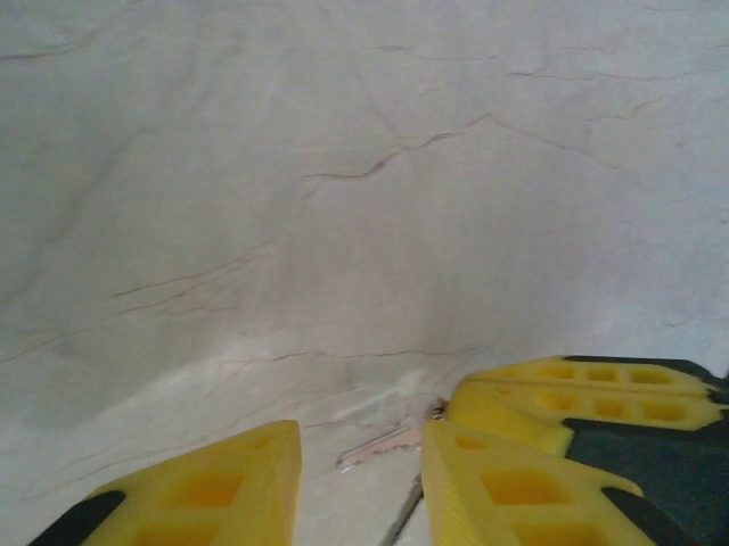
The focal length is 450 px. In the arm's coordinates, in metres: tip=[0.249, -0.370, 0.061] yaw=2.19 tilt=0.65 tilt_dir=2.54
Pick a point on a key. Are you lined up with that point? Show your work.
Key: pixel (382, 446)
Going straight down, the gripper lands at: (276, 371)
Error right in the image ≈ 0.038 m
Error up in the image ≈ -0.040 m
Image right, in the arm's axes = (cos(yaw), sin(yaw)) = (cos(2.19), sin(2.19)) = (-0.580, 0.814)
Image up, in the arm's axes = (-sin(yaw), cos(yaw)) = (-0.814, -0.580)
Move = error right * image right + error up * image up = 0.038 * (-0.580, 0.814) + (-0.040) * (-0.814, -0.580) = (0.011, 0.054) m
New position = tip + move = (0.249, -0.370) + (0.011, 0.054) = (0.260, -0.316) m
Length of the move = sqrt(0.011^2 + 0.054^2) = 0.055 m
Lined up (within 0.02 m)? 0.055 >= 0.02, so no
